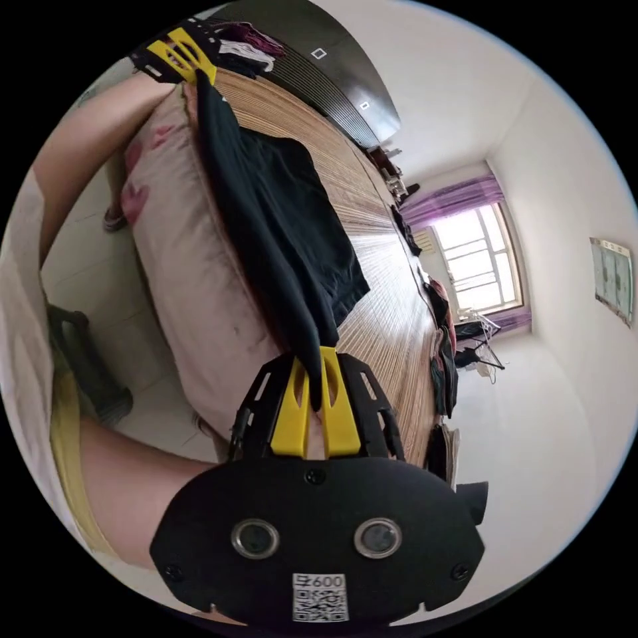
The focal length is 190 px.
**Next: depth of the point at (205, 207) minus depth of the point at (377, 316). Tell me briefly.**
Looks like -13.3 in.

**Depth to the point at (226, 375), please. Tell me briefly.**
About 8.5 in.

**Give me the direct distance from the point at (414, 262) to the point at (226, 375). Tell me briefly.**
Around 69.2 in, point to point.

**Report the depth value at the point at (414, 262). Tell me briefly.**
Somewhere near 59.4 in.

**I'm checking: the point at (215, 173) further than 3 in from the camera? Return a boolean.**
True

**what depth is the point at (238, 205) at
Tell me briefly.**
Around 8.4 in.

